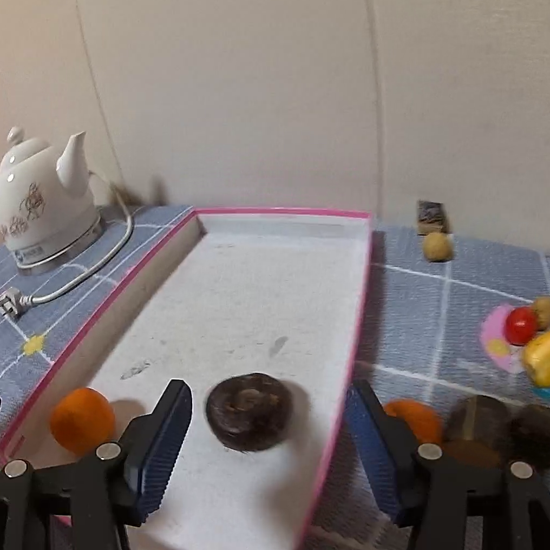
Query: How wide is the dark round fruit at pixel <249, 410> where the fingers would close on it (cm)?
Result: Roughly 5 centimetres.
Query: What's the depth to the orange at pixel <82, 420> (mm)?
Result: It's 157 millimetres away.
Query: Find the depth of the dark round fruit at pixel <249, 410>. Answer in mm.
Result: The depth is 161 millimetres.
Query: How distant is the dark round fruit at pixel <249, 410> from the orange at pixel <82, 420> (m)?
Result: They're about 0.10 metres apart.
